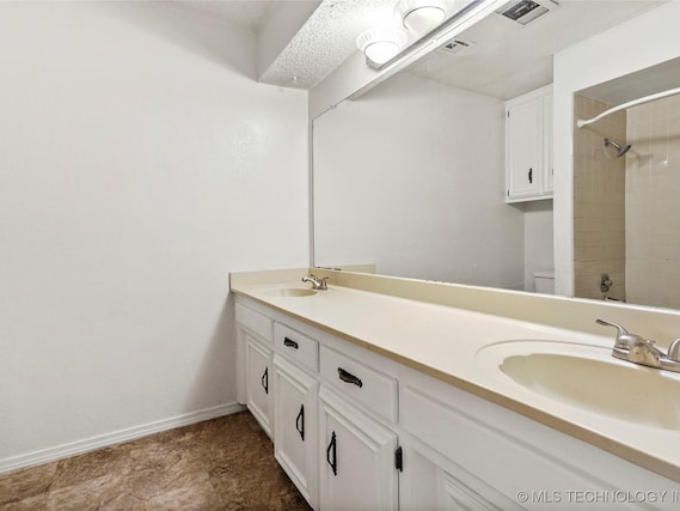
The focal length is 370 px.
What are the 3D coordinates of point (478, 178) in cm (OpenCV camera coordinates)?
(53, -29, 139)

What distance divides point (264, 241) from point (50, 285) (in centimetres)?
109

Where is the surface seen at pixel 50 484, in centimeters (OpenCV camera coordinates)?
(-128, 101, 167)

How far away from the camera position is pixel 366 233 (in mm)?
2064

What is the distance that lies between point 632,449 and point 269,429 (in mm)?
1630

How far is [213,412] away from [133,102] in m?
1.79

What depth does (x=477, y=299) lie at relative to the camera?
4.44 feet

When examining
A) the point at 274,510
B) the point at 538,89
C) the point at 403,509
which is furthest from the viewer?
the point at 274,510

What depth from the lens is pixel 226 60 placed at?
2217 mm

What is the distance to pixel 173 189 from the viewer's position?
2083 mm

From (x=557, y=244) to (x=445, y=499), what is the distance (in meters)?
0.79

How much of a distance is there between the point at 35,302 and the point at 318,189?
1583 mm

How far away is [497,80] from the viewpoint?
4.26 feet

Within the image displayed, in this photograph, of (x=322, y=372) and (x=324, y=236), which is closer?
(x=322, y=372)

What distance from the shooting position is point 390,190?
6.20 feet

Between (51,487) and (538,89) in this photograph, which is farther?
(51,487)

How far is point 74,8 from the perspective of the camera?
1.86 metres

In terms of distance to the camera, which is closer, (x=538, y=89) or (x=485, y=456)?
(x=485, y=456)

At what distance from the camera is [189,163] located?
212 centimetres

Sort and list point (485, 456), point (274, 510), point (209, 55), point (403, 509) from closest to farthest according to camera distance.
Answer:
point (485, 456)
point (403, 509)
point (274, 510)
point (209, 55)

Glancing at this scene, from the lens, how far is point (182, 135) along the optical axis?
2.10 meters

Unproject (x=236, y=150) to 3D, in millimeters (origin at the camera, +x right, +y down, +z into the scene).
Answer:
(-623, -633, 2232)

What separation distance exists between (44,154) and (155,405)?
4.58 feet
